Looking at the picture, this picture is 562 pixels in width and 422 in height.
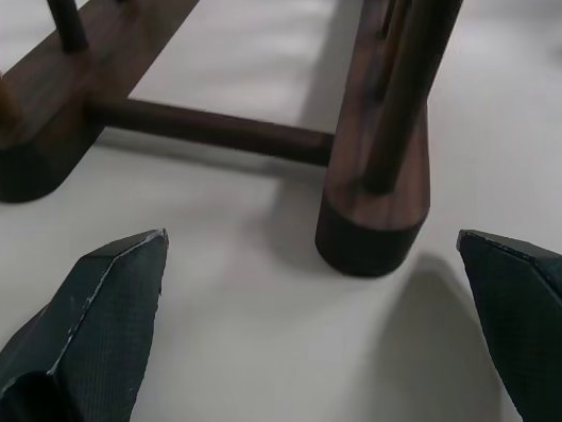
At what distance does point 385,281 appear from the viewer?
0.111 metres

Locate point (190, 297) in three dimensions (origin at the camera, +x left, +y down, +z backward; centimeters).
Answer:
(2.2, 2.1, -10.2)

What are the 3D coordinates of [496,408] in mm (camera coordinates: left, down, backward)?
(-47, 43, -91)

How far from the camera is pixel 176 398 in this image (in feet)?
0.285

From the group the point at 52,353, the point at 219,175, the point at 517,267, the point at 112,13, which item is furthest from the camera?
the point at 112,13

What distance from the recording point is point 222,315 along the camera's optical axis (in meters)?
0.100

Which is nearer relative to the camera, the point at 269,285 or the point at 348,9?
the point at 269,285

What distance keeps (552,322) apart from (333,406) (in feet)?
0.151

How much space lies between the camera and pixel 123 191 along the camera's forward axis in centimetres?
12.3

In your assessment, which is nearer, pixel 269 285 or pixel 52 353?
pixel 52 353

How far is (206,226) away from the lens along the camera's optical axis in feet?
0.381

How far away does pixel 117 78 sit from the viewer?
0.476 feet

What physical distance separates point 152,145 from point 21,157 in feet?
0.129

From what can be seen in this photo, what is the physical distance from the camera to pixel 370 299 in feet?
0.351

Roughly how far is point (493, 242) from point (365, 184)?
3.1cm

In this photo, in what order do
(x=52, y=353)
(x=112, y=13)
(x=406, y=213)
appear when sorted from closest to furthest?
(x=52, y=353)
(x=406, y=213)
(x=112, y=13)

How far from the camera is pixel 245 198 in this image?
124 millimetres

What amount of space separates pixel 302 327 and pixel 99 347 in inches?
1.96

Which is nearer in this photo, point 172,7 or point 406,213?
point 406,213

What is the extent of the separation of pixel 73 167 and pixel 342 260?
0.285 ft

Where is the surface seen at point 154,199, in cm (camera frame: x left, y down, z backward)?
(3.7, -0.3, -12.1)

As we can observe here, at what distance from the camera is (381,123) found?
0.092 m

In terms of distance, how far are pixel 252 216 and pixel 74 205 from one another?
0.051 metres
